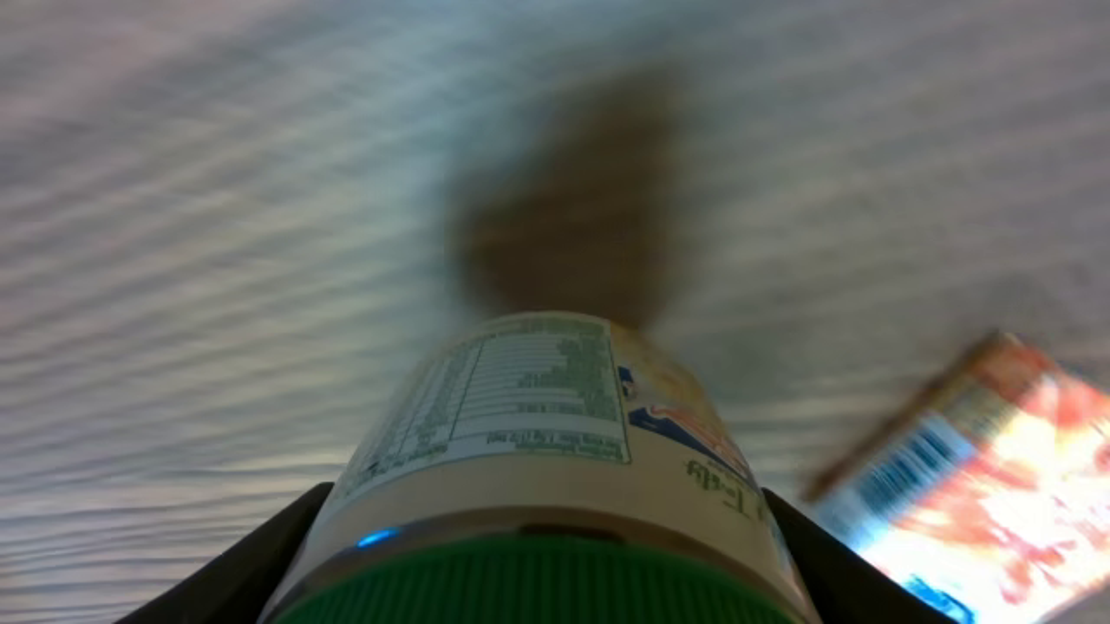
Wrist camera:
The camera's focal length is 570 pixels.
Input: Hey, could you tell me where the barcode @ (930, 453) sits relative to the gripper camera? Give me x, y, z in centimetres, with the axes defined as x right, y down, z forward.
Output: 9.8, 3.7, 14.4
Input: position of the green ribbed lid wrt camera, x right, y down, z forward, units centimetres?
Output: 0.0, 2.6, 5.3
